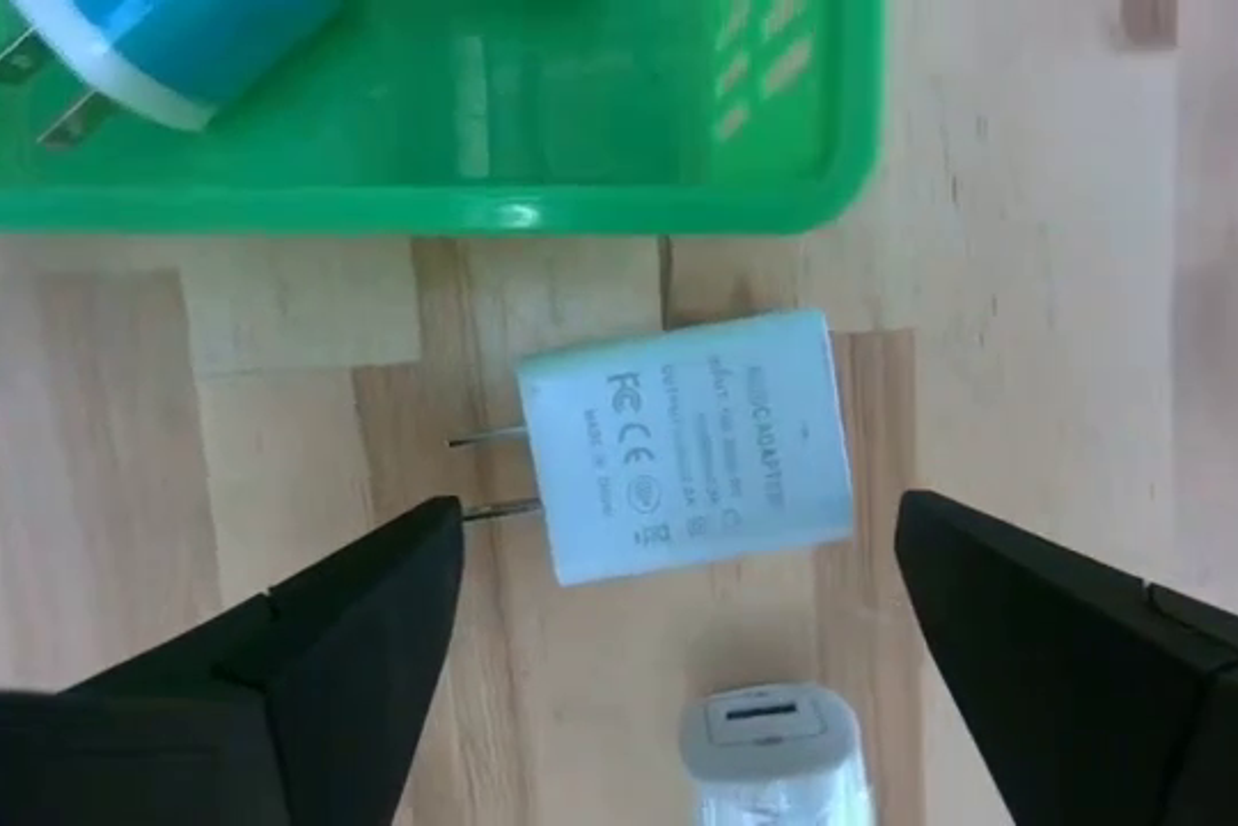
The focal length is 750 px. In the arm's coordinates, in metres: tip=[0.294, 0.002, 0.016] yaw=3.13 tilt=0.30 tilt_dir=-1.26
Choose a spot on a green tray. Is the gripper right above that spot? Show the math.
Green tray: at (585, 212)
Going straight down, the gripper lands at: (699, 533)
Offset right in the image ≈ -0.011 m
Offset up in the image ≈ 0.041 m
Image right, in the arm's axes = (cos(yaw), sin(yaw)) = (cos(3.13), sin(3.13)) = (-1.000, 0.012)
Image up, in the arm's axes = (-sin(yaw), cos(yaw)) = (-0.012, -1.000)
Move = offset right × image right + offset up × image up = -0.011 × (-1.000, 0.012) + 0.041 × (-0.012, -1.000) = (0.011, -0.041) m
Target = tip + move = (0.294, 0.002) + (0.011, -0.041) = (0.305, -0.039) m
Length of the move = √(0.011² + (-0.041)²) = 0.042 m
Lined up (within 0.02 m)? 0.042 ≥ 0.02, so no
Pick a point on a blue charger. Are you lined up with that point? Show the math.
Blue charger: at (173, 56)
Going straight down, the gripper lands at: (699, 533)
Offset right in the image ≈ -0.076 m
Offset up in the image ≈ 0.069 m
Image right, in the arm's axes = (cos(yaw), sin(yaw)) = (cos(3.13), sin(3.13)) = (-1.000, 0.012)
Image up, in the arm's axes = (-sin(yaw), cos(yaw)) = (-0.012, -1.000)
Move = offset right × image right + offset up × image up = -0.076 × (-1.000, 0.012) + 0.069 × (-0.012, -1.000) = (0.075, -0.070) m
Target = tip + move = (0.294, 0.002) + (0.075, -0.070) = (0.369, -0.068) m
Length of the move = √(0.075² + (-0.070)²) = 0.103 m
Lined up (within 0.02 m)? 0.103 ≥ 0.02, so no
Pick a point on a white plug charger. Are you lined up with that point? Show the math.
White plug charger: at (688, 448)
Going straight down, the gripper lands at: (699, 533)
Offset right in the image ≈ -0.001 m
Offset up in the image ≈ 0.013 m
Image right, in the arm's axes = (cos(yaw), sin(yaw)) = (cos(3.13), sin(3.13)) = (-1.000, 0.012)
Image up, in the arm's axes = (-sin(yaw), cos(yaw)) = (-0.012, -1.000)
Move = offset right × image right + offset up × image up = -0.001 × (-1.000, 0.012) + 0.013 × (-0.012, -1.000) = (0.001, -0.013) m
Target = tip + move = (0.294, 0.002) + (0.001, -0.013) = (0.295, -0.011) m
Length of the move = √(0.001² + (-0.013)²) = 0.013 m
Lined up (within 0.02 m)? 0.013 < 0.02, so yes
